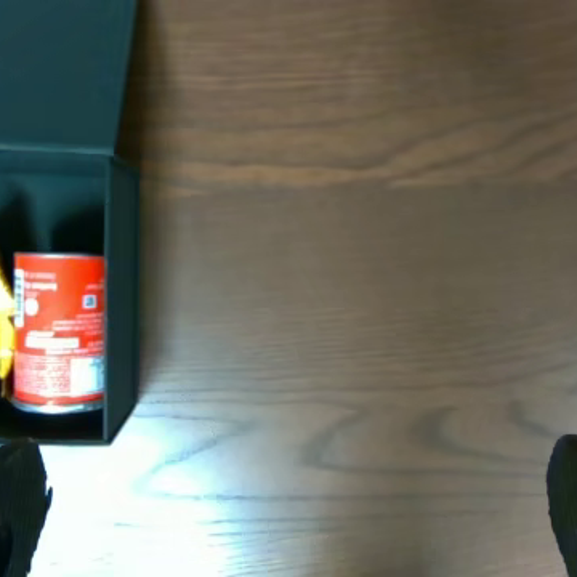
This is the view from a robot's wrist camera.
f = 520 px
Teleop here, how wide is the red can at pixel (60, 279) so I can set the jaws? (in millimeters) 53mm.
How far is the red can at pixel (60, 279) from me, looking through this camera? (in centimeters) 32.5cm.
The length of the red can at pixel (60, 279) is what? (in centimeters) 10.0cm.
